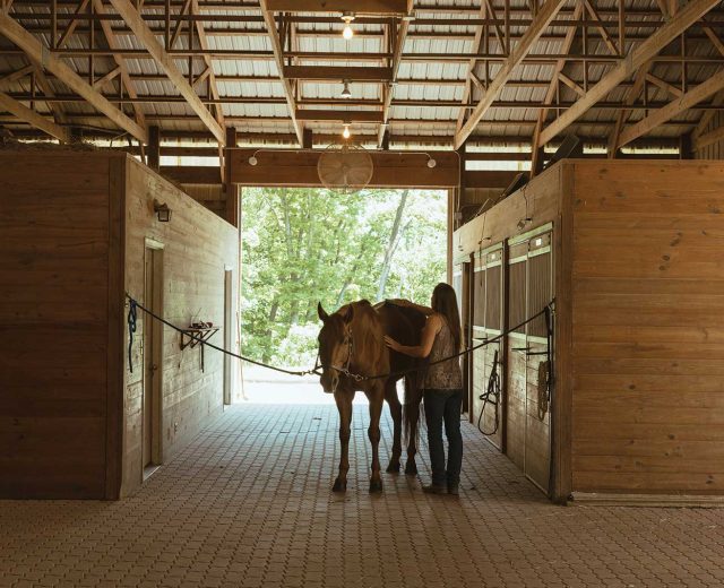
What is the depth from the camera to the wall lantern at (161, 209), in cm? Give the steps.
Opposite edges: (162, 202), (162, 222)
Physical span across the view ≈ 16.1 cm
Apparent span = 222 - 202 = 20 px
Focal length ≈ 820 px
Distance from the camera = focal length · physical span / apparent span = 820 · 16.1 / 20 = 660.1 cm
